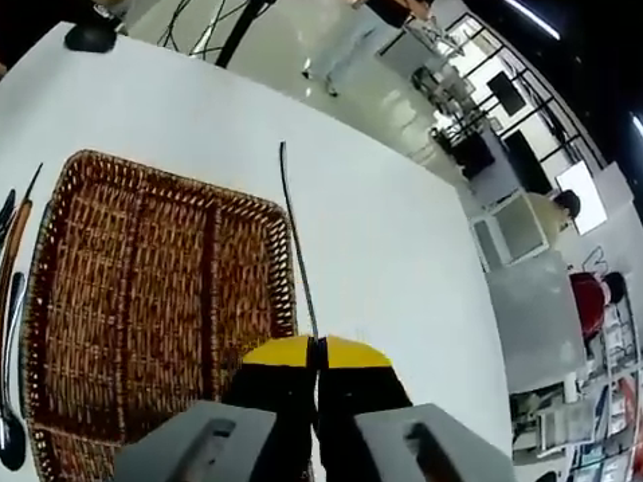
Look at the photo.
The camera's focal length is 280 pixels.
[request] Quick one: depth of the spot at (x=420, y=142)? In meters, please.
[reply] The distance from the camera to the spot at (x=420, y=142) is 3.403 m.
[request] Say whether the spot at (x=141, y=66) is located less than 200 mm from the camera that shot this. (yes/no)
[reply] no
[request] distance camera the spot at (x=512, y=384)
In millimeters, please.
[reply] The spot at (x=512, y=384) is at a depth of 696 mm.
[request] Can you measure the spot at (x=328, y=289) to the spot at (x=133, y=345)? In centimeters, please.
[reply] The distance from the spot at (x=328, y=289) to the spot at (x=133, y=345) is 25.9 cm.
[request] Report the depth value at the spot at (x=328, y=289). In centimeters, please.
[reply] The spot at (x=328, y=289) is at a depth of 38.9 cm.
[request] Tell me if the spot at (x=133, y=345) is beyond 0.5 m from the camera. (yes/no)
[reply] no
